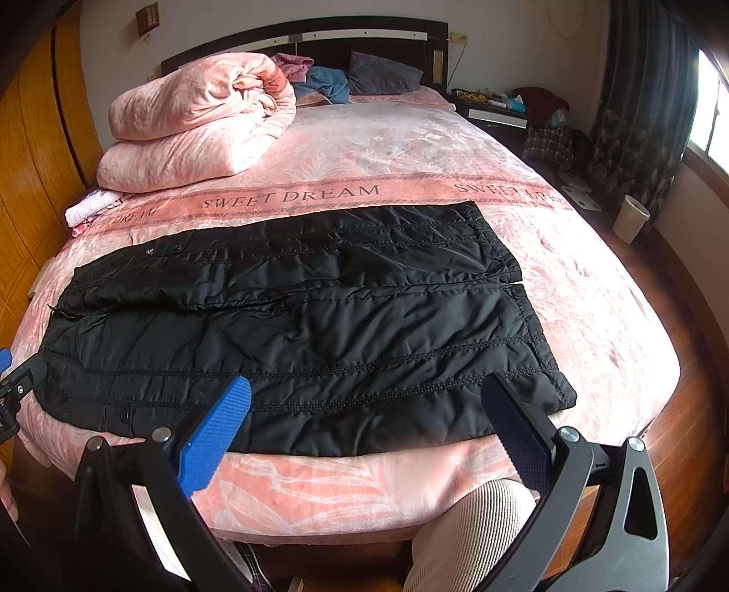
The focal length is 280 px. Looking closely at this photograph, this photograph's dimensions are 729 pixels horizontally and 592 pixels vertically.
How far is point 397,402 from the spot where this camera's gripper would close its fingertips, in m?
0.153

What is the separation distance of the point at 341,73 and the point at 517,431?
70.65 inches

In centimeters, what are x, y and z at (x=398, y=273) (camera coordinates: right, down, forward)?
(4.4, -3.5, 37.6)

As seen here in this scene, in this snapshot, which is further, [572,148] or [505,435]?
[572,148]

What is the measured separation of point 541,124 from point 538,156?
281 millimetres

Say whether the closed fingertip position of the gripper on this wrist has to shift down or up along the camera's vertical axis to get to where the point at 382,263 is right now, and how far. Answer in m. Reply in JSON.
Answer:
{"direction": "up", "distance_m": 0.086}

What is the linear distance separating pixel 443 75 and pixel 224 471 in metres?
2.144

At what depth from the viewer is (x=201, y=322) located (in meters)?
0.332

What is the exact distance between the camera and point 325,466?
233 mm

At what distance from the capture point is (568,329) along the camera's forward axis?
330 mm

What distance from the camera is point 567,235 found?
48.8 centimetres

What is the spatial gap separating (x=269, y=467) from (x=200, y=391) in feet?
0.408

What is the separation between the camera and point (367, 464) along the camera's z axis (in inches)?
9.19

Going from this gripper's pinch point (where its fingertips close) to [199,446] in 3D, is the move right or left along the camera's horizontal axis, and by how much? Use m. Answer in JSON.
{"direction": "left", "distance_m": 0.052}

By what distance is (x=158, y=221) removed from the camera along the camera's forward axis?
0.529 m

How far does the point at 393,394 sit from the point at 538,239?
0.422 m

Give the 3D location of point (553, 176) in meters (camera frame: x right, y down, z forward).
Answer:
(1.482, -0.975, 1.689)

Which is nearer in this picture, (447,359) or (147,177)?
(447,359)

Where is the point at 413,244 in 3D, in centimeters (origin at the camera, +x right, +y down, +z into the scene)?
(7.2, -8.3, 41.8)

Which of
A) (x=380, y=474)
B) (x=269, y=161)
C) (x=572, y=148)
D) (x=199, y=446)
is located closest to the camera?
(x=199, y=446)

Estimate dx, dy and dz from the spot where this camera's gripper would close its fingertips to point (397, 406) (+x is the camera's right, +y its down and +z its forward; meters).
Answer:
(0.030, 0.069, 0.131)

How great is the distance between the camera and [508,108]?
4.432 feet

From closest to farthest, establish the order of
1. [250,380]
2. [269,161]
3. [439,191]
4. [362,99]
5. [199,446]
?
1. [199,446]
2. [250,380]
3. [439,191]
4. [269,161]
5. [362,99]

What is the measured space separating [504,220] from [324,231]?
354 mm

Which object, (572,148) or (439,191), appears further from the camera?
(572,148)

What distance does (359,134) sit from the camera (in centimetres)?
81.2

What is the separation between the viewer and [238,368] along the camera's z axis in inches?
11.75
